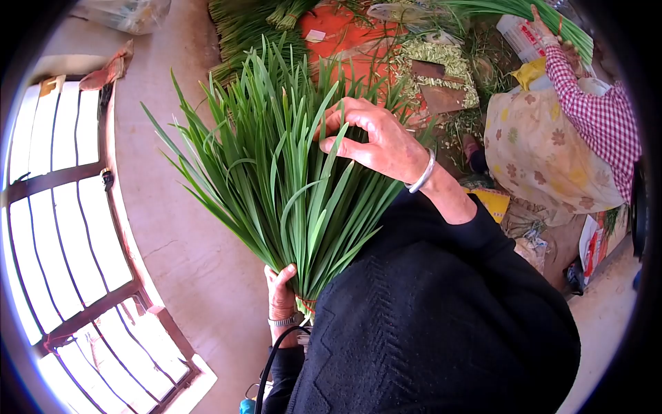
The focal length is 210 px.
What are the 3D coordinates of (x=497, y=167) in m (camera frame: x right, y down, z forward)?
(0.751, -0.182, 0.682)

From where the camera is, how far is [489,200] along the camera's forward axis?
822 mm

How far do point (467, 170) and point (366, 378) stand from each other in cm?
131.4

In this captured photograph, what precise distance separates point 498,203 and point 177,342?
1.529 m

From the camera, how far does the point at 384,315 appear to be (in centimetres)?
18.9

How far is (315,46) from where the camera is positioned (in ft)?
3.717

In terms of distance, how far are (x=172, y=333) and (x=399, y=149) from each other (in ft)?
2.763

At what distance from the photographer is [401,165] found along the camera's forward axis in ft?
0.642

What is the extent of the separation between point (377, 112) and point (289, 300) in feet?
1.205

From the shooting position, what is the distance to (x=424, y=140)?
1107mm

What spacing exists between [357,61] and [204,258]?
1377 millimetres

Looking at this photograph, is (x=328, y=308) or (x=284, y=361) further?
(x=284, y=361)

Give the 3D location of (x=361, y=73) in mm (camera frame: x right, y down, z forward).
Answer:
(228, -842, 1098)

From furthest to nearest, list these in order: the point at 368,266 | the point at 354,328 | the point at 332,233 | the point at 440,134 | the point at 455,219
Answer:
the point at 440,134 > the point at 332,233 > the point at 368,266 > the point at 455,219 > the point at 354,328

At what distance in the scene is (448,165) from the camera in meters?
1.120

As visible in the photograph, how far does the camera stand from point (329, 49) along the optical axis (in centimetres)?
112.8

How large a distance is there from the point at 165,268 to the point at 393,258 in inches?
29.96

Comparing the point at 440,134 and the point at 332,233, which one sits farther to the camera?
the point at 440,134

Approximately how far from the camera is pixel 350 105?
0.725ft

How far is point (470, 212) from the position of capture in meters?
0.224

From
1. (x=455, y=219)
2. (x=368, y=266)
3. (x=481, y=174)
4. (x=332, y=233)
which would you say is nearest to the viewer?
(x=455, y=219)

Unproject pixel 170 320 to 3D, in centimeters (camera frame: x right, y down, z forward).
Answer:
(-55.4, 39.6, 52.5)
